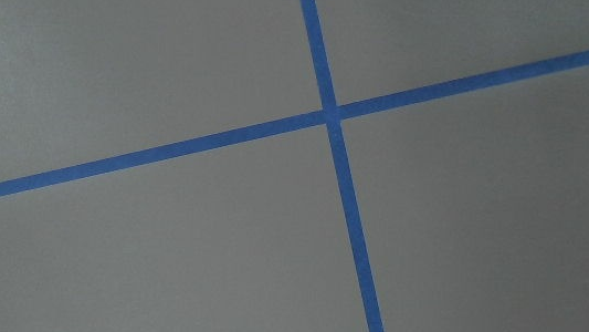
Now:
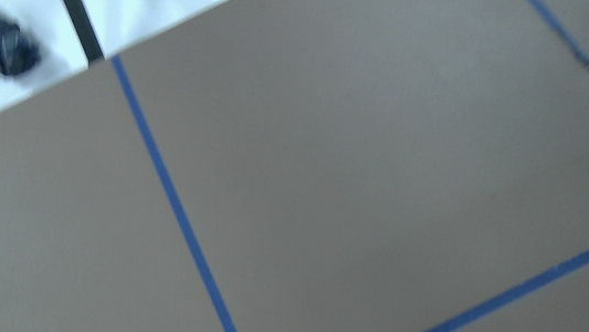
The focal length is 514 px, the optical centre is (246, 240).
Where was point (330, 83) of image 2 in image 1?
out of view
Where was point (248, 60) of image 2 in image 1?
out of view
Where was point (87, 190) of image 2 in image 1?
out of view
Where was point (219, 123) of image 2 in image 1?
out of view
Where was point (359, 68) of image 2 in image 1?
out of view
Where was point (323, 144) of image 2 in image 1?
out of view
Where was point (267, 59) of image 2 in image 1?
out of view
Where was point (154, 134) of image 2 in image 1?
out of view
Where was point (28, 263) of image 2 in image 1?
out of view
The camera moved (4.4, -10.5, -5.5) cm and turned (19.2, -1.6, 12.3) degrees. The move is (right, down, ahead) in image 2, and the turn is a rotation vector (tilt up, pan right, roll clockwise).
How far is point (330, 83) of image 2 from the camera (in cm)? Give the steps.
Match in image 1: out of view, so can't triangulate
Estimated depth ≈ 49.8 cm
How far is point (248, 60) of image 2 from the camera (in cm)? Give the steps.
Match in image 1: out of view, so can't triangulate
Estimated depth ≈ 51.7 cm
